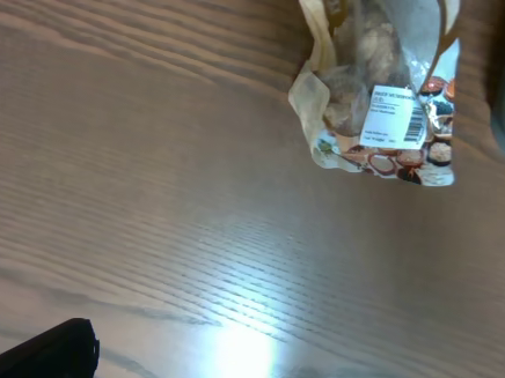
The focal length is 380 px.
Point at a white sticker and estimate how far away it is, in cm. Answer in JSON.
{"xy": [395, 116], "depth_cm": 25.2}
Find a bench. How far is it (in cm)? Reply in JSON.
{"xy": [75, 173], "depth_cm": 29.6}
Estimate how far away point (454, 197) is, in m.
0.284
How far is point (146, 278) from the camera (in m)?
0.302
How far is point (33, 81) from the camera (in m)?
0.290
